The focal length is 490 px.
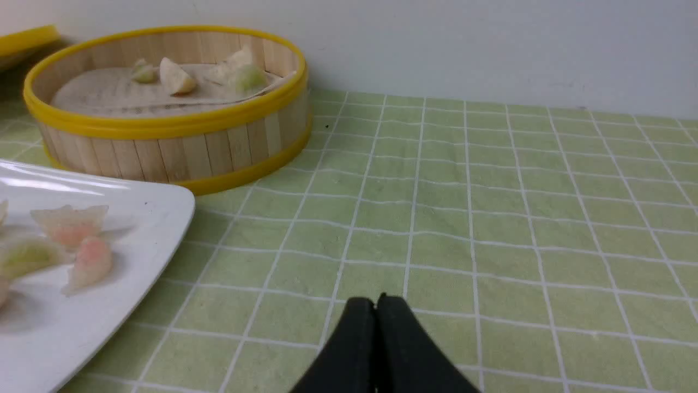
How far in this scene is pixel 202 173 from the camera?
1.382 feet

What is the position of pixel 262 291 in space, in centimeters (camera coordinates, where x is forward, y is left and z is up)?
(33.8, 6.6, -5.9)

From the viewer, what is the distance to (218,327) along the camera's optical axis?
1.024 ft

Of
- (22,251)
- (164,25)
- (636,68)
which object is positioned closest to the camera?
(22,251)

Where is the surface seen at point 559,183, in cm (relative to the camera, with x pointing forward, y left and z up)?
(45.7, -18.4, 2.1)

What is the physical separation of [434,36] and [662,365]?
16.19 inches

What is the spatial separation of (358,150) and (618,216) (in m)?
0.243

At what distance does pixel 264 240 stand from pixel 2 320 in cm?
17.2

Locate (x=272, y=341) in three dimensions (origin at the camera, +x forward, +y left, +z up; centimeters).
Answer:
(30.4, 5.3, -8.4)

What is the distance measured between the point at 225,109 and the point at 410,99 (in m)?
0.270

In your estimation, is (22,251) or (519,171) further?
(519,171)

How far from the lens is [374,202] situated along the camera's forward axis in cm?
42.6

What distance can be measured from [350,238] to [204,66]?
0.335 metres

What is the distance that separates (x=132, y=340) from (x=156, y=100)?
0.300 meters

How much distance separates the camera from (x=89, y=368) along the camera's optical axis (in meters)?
0.286

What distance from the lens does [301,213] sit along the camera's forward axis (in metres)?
0.411

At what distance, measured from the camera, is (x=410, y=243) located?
1.253 ft

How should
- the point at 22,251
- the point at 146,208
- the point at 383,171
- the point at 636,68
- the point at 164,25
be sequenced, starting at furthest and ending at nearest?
the point at 164,25
the point at 636,68
the point at 383,171
the point at 146,208
the point at 22,251

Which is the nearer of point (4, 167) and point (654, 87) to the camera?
point (4, 167)

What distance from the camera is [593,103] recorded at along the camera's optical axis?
0.585m

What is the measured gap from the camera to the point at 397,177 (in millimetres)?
459

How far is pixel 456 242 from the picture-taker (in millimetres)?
384

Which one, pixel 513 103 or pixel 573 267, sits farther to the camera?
pixel 513 103
